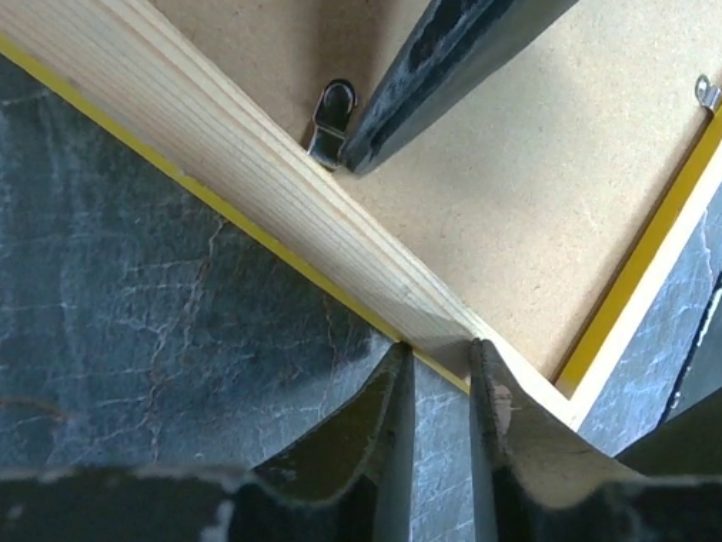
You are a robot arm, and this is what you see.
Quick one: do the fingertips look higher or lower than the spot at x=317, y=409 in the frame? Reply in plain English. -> The fingertips are higher in the frame.
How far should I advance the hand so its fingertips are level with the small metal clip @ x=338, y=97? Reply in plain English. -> It's 1.6 centimeters.
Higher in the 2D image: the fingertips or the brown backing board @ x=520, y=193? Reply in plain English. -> The brown backing board @ x=520, y=193 is higher in the 2D image.
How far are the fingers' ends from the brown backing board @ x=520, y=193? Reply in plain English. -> It's 4.5 centimeters.
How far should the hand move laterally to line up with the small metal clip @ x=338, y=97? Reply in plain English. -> Should be 1.8 centimeters left.
